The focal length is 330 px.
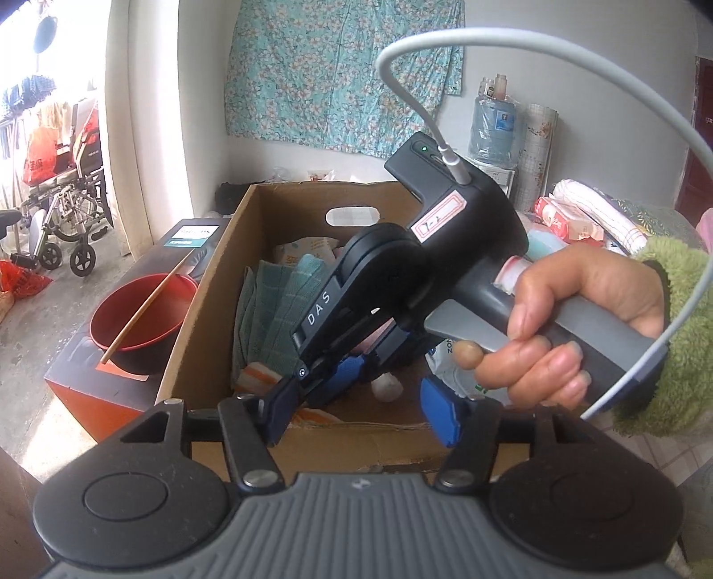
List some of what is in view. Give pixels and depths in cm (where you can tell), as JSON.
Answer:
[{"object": "box", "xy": [209, 285], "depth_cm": 26.3}, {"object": "striped cloth", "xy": [258, 371], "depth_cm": 26.9}, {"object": "chopstick", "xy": [141, 311]}]

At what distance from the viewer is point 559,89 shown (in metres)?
1.52

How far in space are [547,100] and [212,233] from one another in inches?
83.28

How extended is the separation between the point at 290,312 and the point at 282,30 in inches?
75.21

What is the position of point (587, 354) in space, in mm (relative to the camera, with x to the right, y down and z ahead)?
(108, 24, 129)

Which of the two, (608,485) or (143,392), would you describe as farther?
(143,392)

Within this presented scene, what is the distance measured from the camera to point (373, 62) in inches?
60.08

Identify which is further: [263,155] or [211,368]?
[263,155]

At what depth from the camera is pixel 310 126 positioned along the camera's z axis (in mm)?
1745

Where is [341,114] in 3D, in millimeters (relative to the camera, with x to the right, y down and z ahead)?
(-107, -1110, 1721)

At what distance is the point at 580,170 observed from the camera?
1.86m

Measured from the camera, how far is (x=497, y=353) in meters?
0.16

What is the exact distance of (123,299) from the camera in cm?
37.9

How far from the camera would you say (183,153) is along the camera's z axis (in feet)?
4.19

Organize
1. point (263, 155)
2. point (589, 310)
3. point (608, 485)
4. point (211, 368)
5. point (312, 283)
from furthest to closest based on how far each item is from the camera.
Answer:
point (263, 155), point (312, 283), point (211, 368), point (589, 310), point (608, 485)

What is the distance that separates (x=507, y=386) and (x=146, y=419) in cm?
16.0

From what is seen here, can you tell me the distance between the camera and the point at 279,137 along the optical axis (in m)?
1.75

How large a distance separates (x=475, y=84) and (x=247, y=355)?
6.715 ft
